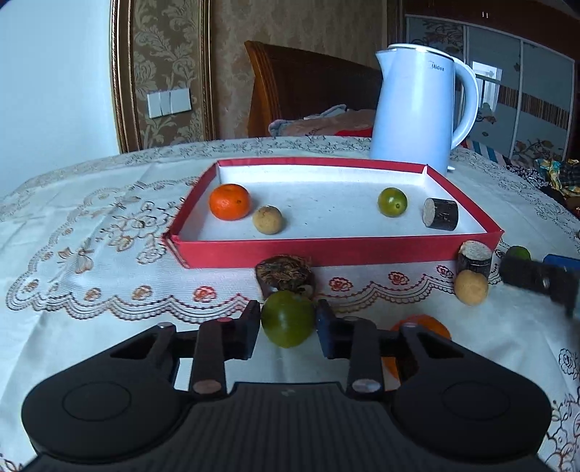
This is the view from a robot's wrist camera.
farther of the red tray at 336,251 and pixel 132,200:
pixel 132,200
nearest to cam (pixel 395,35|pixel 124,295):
pixel 124,295
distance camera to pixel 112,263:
22.4cm
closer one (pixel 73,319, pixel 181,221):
pixel 73,319
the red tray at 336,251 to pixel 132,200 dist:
29.3cm
